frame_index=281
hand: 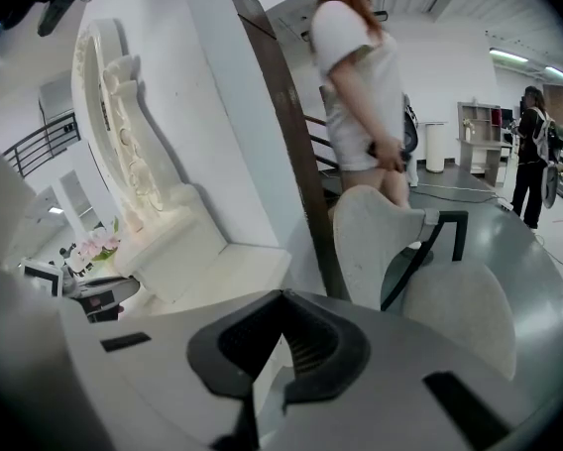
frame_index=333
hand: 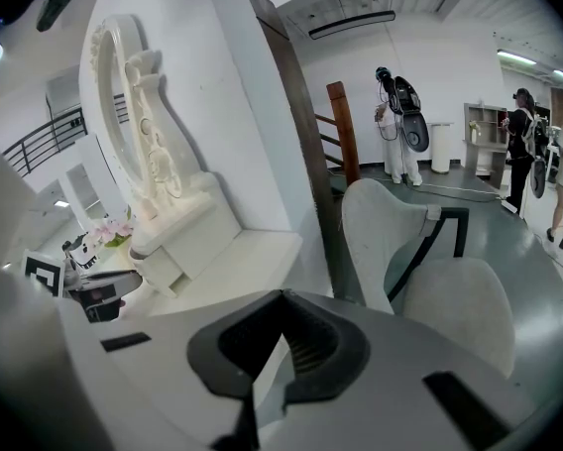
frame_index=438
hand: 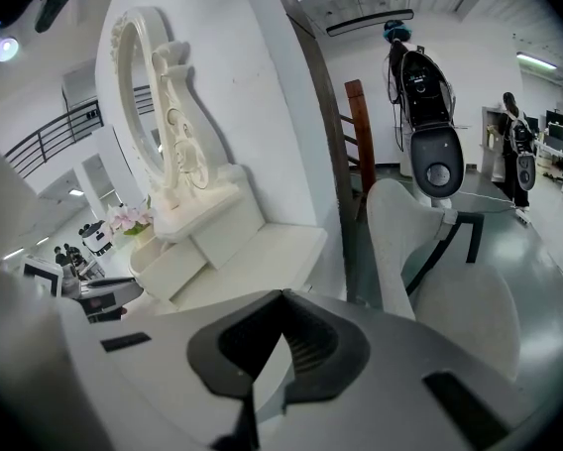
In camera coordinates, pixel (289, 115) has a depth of 6.5 in.
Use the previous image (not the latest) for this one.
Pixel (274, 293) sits 3.9 in from the camera.
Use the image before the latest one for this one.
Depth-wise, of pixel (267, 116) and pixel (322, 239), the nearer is pixel (267, 116).
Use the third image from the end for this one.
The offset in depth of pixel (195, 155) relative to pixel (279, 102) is -1.4 in.
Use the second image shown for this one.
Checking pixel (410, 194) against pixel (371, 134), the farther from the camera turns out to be pixel (371, 134).
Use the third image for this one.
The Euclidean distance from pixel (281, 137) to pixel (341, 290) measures 17.4 in.
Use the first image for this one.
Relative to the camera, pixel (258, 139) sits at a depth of 7.0 in.
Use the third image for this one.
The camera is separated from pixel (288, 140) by 7.3 in.
